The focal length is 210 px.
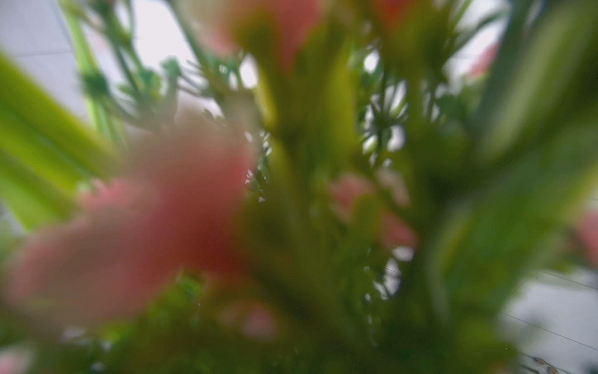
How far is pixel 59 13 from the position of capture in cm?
45.7

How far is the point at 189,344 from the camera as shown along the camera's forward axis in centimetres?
7.1

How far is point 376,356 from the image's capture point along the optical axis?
76mm

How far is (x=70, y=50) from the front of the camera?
47.9 cm

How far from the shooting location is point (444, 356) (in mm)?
76

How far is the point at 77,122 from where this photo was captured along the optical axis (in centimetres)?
8.6

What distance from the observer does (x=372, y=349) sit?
7.7cm

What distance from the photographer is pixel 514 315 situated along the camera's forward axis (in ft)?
1.329

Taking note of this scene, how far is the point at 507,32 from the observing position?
0.068 meters
